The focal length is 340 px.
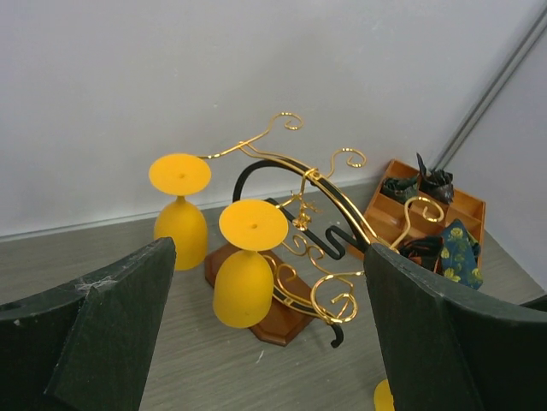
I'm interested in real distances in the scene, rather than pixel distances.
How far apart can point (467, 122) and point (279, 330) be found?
756 mm

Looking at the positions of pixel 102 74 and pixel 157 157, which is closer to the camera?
pixel 102 74

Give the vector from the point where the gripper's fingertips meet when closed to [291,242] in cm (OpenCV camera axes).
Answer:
(3.9, 5.9, 55.9)

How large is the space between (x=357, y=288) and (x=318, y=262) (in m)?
0.092

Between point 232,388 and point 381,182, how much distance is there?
0.566 m

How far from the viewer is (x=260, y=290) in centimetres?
41.8

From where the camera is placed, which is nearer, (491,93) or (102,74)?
(102,74)

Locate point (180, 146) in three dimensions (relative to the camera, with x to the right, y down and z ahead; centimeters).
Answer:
(-17.2, -11.0, 61.9)

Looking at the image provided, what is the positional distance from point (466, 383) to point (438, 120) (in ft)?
3.035

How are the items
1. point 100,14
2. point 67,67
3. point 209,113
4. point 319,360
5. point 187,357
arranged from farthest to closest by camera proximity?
point 209,113 → point 319,360 → point 187,357 → point 67,67 → point 100,14

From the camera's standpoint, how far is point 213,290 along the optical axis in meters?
0.599

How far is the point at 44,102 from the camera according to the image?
0.474 m

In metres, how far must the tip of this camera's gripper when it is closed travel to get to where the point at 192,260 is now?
0.381

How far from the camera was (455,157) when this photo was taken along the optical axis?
97.1 centimetres

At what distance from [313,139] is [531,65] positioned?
1.754 feet

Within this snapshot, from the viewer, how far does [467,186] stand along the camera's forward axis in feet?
3.108

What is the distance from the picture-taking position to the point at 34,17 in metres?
0.403

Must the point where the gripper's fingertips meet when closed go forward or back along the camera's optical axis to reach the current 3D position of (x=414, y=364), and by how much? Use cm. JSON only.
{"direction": "back", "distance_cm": 5.2}

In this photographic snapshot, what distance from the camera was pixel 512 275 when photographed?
76.7 centimetres

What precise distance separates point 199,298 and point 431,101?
69.1cm

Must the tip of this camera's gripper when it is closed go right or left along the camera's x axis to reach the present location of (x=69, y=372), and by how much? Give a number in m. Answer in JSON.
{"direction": "left", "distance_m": 0.042}

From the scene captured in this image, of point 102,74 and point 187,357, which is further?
point 187,357

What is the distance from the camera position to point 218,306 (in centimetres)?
44.6

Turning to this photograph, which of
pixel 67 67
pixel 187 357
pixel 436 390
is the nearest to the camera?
pixel 436 390

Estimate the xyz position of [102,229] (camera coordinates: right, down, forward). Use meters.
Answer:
(-0.330, 0.045, 0.641)

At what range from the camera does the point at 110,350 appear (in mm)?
91

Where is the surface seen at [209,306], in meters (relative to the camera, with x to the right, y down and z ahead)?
(-0.110, 0.172, 0.578)
